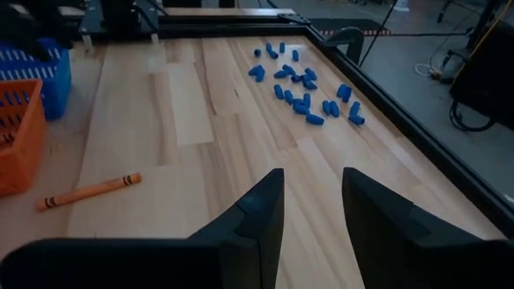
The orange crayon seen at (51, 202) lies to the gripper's left.
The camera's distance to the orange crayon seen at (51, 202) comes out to 241mm.
